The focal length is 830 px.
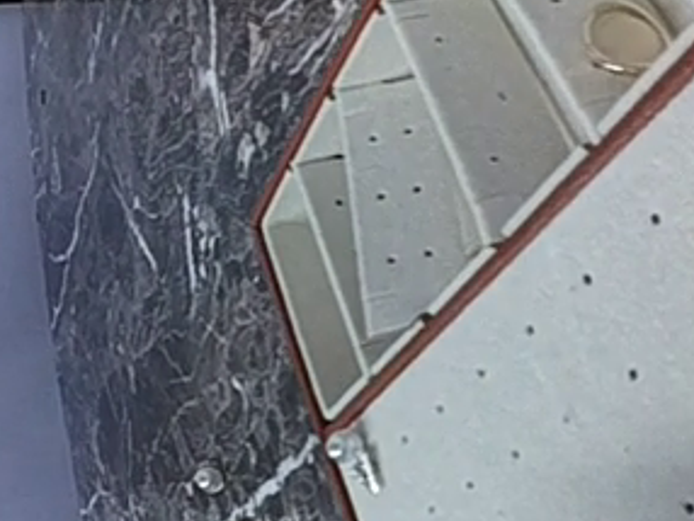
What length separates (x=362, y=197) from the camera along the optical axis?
16.1 centimetres

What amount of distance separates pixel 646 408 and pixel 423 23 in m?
0.080

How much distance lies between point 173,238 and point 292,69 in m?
0.133

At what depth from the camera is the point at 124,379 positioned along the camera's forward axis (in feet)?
1.486

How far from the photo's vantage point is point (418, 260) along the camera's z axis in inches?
5.97

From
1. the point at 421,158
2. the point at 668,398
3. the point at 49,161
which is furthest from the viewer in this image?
the point at 49,161

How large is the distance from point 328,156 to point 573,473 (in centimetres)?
9.6

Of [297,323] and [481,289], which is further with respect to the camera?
[297,323]

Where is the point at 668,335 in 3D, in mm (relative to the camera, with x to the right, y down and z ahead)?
(39, 8, 96)

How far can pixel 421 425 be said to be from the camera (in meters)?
0.147

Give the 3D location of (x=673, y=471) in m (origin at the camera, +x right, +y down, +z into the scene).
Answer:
(0.041, 0.026, 0.096)

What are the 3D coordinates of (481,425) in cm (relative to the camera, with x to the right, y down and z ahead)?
(2.2, 2.6, 13.1)

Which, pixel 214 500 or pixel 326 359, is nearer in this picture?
pixel 326 359

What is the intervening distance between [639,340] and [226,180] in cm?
20.5

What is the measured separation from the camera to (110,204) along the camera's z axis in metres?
0.449

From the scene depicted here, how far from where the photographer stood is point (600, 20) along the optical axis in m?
0.112

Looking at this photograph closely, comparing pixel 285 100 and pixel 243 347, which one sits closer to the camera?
pixel 285 100

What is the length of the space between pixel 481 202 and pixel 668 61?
4.1 cm

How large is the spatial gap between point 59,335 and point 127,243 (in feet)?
0.905

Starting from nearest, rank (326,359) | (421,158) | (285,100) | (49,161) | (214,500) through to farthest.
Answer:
1. (421,158)
2. (326,359)
3. (285,100)
4. (214,500)
5. (49,161)

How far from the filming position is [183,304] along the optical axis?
345 millimetres

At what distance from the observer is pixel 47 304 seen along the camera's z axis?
69.7 cm

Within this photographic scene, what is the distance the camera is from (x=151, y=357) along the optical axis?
397 millimetres
